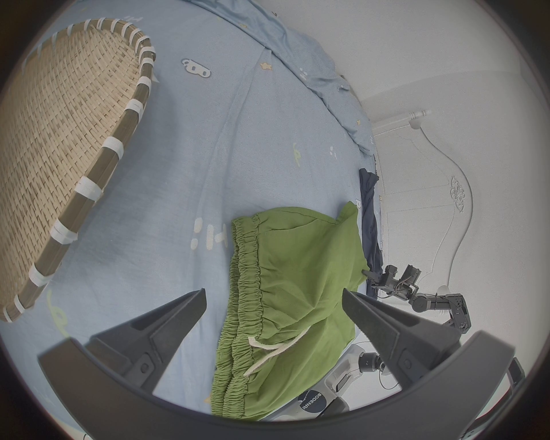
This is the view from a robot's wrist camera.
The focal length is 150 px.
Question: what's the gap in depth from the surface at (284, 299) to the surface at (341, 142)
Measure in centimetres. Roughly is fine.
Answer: about 32 cm

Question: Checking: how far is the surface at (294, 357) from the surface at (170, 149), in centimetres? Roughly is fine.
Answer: about 34 cm

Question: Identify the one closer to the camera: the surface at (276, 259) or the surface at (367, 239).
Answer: the surface at (276, 259)

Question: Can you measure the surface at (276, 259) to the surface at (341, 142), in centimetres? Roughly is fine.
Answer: about 52 cm

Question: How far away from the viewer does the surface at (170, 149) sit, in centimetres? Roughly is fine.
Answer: about 13 cm

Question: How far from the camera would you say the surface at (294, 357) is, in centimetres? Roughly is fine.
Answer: about 19 cm

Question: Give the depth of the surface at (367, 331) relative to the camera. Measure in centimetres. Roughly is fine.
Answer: about 6 cm

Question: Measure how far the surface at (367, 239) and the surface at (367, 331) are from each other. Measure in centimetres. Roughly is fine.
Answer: about 57 cm

